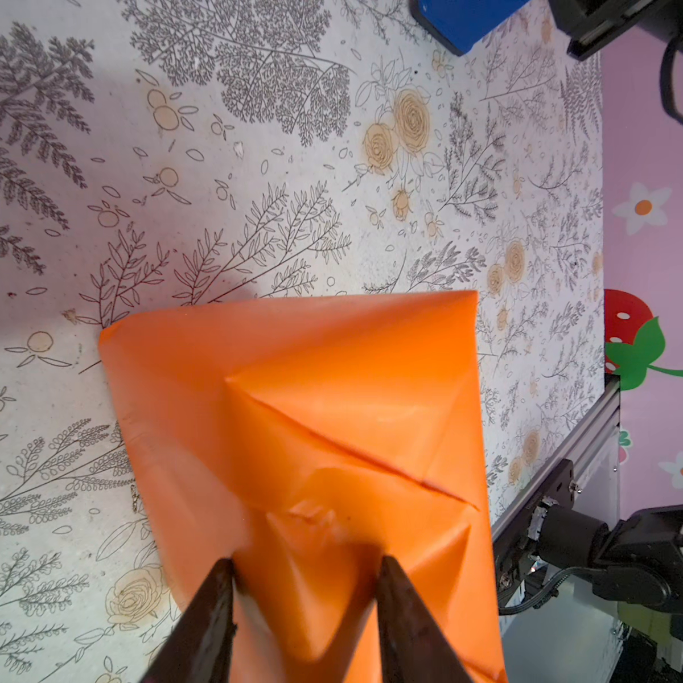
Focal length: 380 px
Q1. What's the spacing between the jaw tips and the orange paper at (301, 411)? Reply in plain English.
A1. About 4.5 centimetres straight-line.

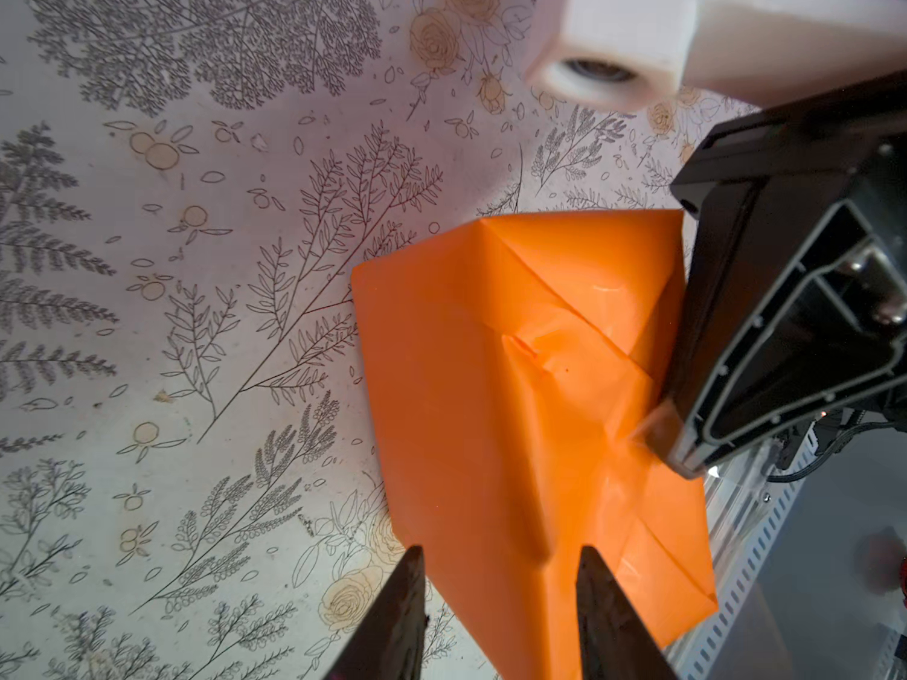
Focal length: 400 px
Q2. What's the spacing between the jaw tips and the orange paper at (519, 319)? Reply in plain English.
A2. About 5.5 centimetres straight-line.

